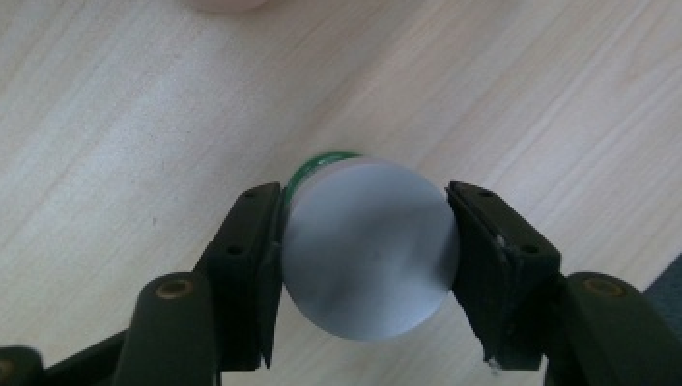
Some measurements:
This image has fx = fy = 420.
Query: Figure out whether the spot at pixel (184,259) or the spot at pixel (482,207) is nearer the camera.
A) the spot at pixel (482,207)
B) the spot at pixel (184,259)
Result: A
Query: Estimate the camera's range to the spot at pixel (312,6).
A) 248 millimetres
B) 470 millimetres
C) 131 millimetres
Result: C
Query: Depth reading at the spot at pixel (105,105)?
A) 27 millimetres
B) 45 millimetres
C) 125 millimetres
D) 75 millimetres
Result: C
Query: How far is the spot at pixel (184,259) from the spot at pixel (312,6)?
A) 162 millimetres
B) 92 millimetres
Result: B
Query: Tell me the distance between the camera and the spot at pixel (62,24).
A) 118 millimetres
B) 200 millimetres
C) 41 millimetres
D) 70 millimetres
Result: A
Query: Quick one: depth of the spot at pixel (62,178)?
A) 126 millimetres
B) 75 millimetres
Result: A
